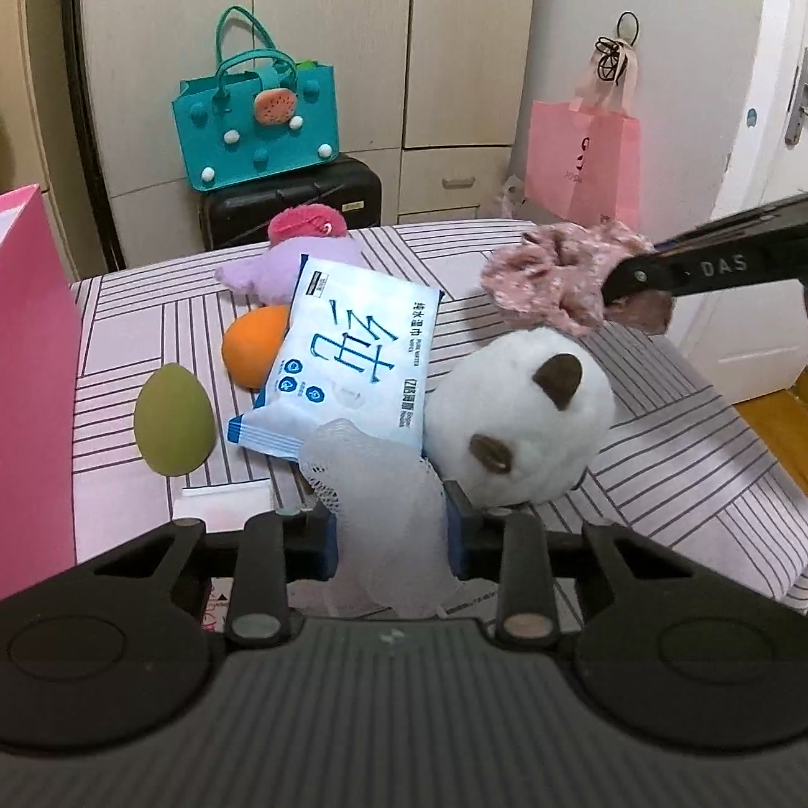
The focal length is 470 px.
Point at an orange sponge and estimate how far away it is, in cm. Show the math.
Location: (254, 342)
Opposite edges: (233, 383), (266, 306)
Apparent size = √((266 − 233)² + (383 − 306)²) = 84 px
True size ≈ 4.4 cm
Depth = focal length × true size / apparent size = 470 × 4.4 / 84 = 24.6 cm
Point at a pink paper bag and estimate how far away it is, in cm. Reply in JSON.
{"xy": [582, 155], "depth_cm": 84.2}
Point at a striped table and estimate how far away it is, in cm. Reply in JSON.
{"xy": [695, 460], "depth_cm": 22.5}
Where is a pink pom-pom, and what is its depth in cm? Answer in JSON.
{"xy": [303, 224], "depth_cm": 31.2}
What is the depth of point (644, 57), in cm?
64.9
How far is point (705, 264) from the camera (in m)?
0.145
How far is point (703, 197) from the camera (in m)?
0.650
